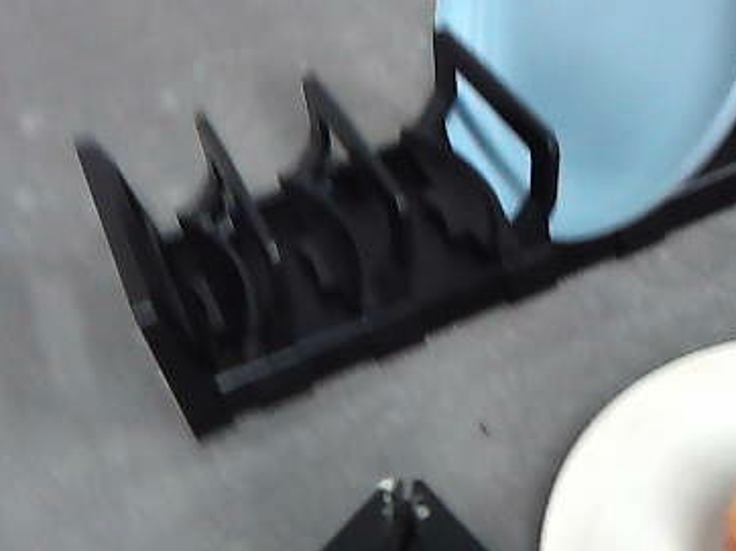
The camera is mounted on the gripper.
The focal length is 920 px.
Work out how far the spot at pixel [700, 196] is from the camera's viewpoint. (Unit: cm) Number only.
40.8
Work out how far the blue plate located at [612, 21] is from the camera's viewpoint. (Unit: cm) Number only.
39.3
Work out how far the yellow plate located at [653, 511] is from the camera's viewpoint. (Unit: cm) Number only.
32.1
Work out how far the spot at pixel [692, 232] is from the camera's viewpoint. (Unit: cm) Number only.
41.7
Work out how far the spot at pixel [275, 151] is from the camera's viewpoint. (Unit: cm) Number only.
50.5
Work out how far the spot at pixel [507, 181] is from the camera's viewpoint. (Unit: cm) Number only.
42.5
